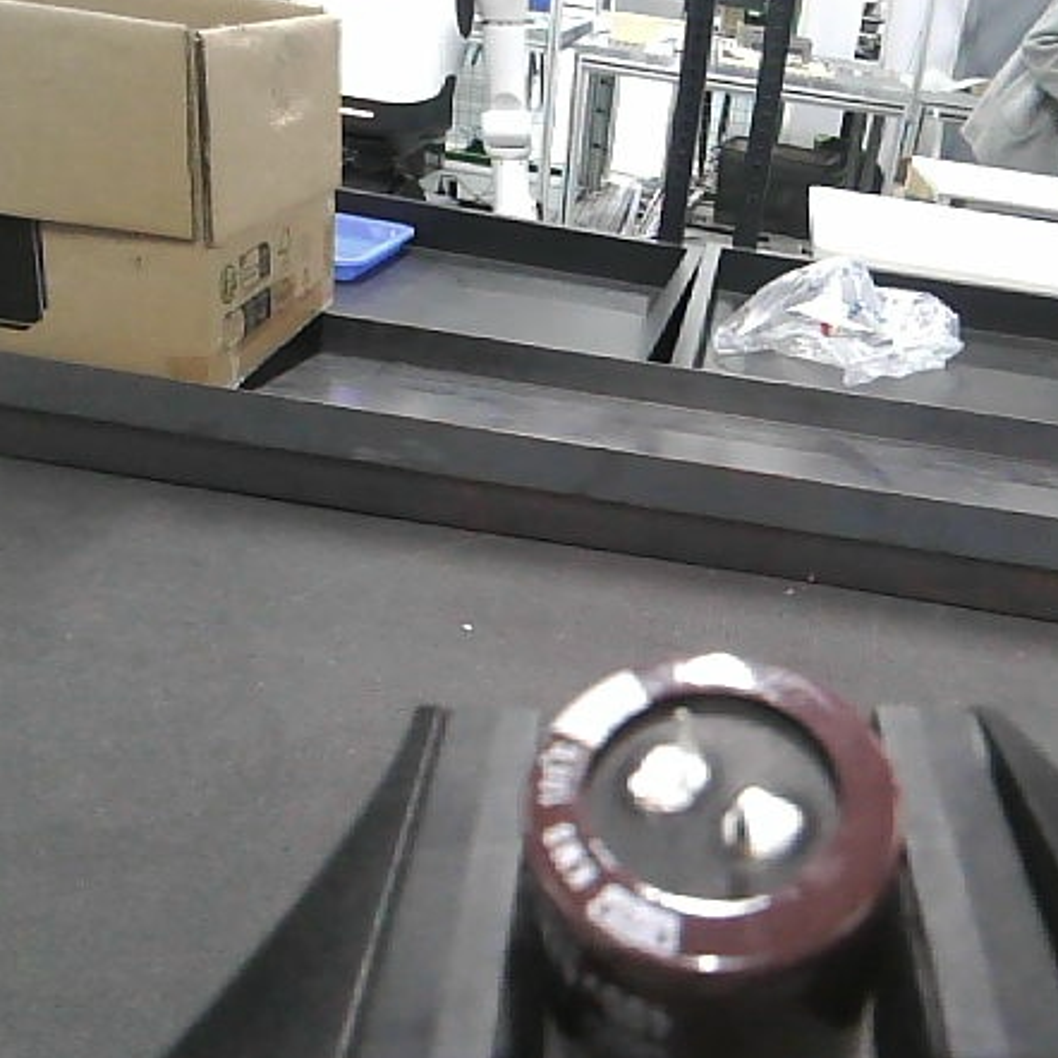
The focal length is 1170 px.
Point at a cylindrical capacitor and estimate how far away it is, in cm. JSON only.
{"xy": [714, 843], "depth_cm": 8.8}
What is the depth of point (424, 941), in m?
0.08
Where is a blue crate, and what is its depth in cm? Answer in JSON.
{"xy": [362, 240], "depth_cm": 159.8}
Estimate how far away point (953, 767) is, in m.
0.10
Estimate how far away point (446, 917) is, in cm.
8.6
